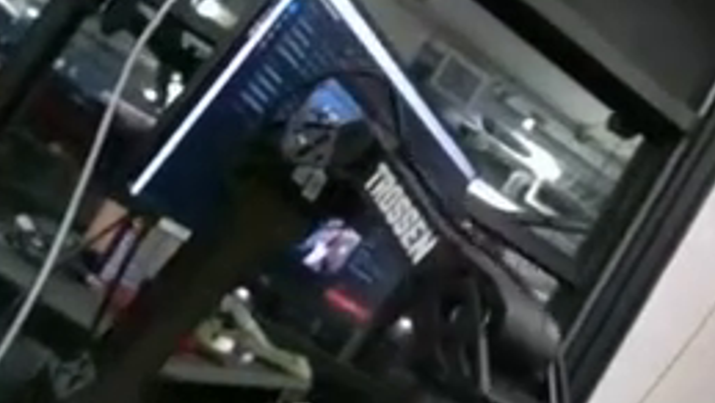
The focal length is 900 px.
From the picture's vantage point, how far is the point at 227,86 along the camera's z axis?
99.5 centimetres

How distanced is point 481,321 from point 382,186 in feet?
0.55

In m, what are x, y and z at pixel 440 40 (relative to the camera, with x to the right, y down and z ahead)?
(0.264, -0.488, 2.802)

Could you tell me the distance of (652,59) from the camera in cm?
294.4

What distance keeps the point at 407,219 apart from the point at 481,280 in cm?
11.2

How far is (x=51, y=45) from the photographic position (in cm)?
147.8

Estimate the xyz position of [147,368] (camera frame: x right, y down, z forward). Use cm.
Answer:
(-15.4, 12.8, 70.9)

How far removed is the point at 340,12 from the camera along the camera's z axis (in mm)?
973

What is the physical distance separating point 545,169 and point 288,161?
2.24m

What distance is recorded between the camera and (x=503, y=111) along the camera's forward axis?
281.8 cm

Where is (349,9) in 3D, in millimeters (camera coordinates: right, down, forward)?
(-2, -197, 978)

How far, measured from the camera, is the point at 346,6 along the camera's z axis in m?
0.97

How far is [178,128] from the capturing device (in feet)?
3.26

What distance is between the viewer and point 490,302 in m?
0.49

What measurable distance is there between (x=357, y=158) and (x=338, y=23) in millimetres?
363

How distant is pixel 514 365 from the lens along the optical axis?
48.3 cm
